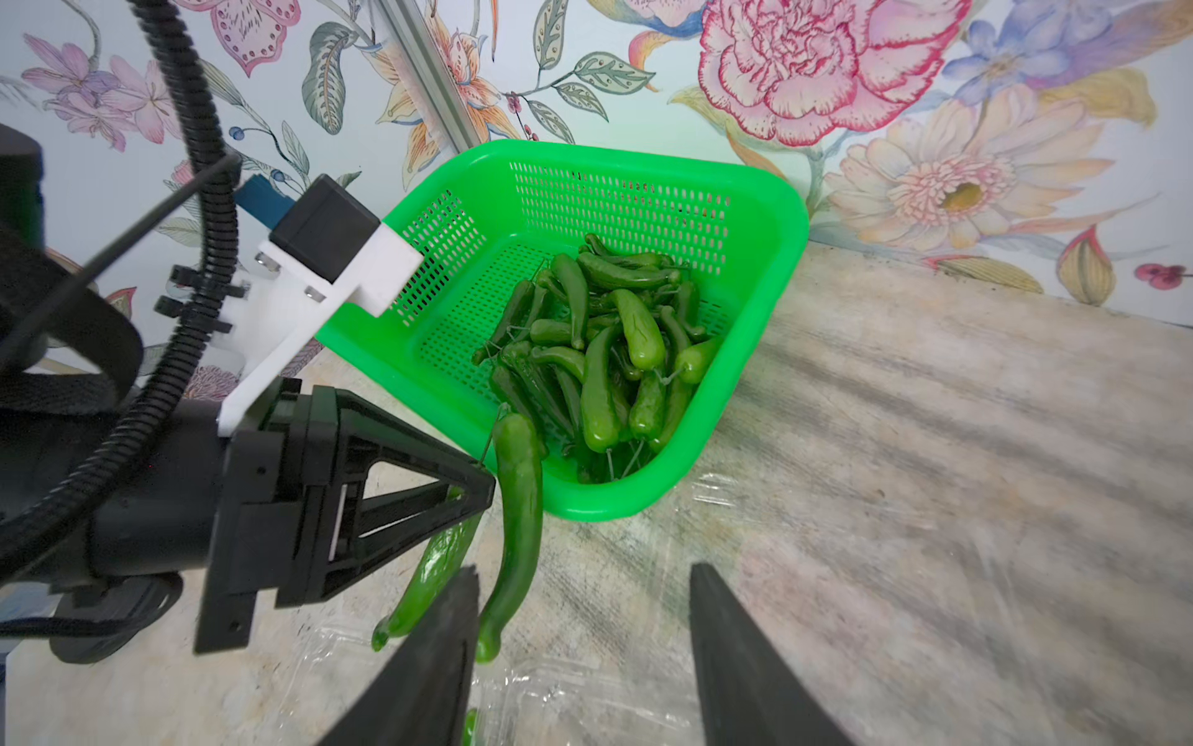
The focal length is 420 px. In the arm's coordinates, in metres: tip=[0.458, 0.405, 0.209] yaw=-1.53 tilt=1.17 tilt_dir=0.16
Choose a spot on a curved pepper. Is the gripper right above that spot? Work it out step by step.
Curved pepper: pixel (565, 265)
Spot straight below the gripper: (678, 676)
Error right in the image ≈ -0.047 m
Error up in the image ≈ 0.252 m
Image right, in the arm's axes = (cos(yaw), sin(yaw)) = (cos(-1.53), sin(-1.53)) = (0.041, -0.999)
Image up, in the arm's axes = (-sin(yaw), cos(yaw)) = (0.999, 0.041)
Move = error right × image right + error up × image up = -0.047 × (0.041, -0.999) + 0.252 × (0.999, 0.041) = (0.250, 0.057) m
Goal = tip + move = (0.458, 0.405) + (0.250, 0.057) = (0.708, 0.462) m
Length of the move = √(0.250² + 0.057²) = 0.256 m
Lined up (within 0.02 m)? 0.256 ≥ 0.02, so no
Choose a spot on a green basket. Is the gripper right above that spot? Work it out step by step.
Green basket: pixel (511, 203)
Spot straight below the gripper: (678, 676)
Error right in the image ≈ -0.123 m
Error up in the image ≈ 0.403 m
Image right, in the arm's axes = (cos(yaw), sin(yaw)) = (cos(-1.53), sin(-1.53)) = (0.041, -0.999)
Image up, in the arm's axes = (-sin(yaw), cos(yaw)) = (0.999, 0.041)
Move = error right × image right + error up × image up = -0.123 × (0.041, -0.999) + 0.403 × (0.999, 0.041) = (0.398, 0.139) m
Goal = tip + move = (0.458, 0.405) + (0.398, 0.139) = (0.856, 0.544) m
Length of the move = √(0.398² + 0.139²) = 0.422 m
Lined up (within 0.02 m)? 0.422 ≥ 0.02, so no
